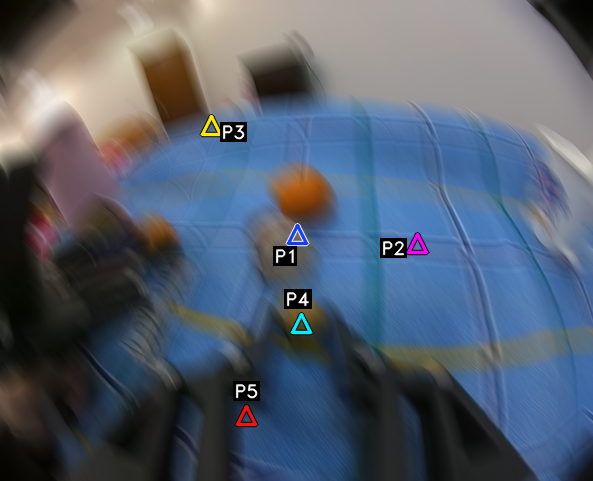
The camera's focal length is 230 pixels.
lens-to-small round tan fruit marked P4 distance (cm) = 11
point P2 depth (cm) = 15
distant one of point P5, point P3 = point P3
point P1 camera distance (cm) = 14
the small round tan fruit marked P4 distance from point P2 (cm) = 11
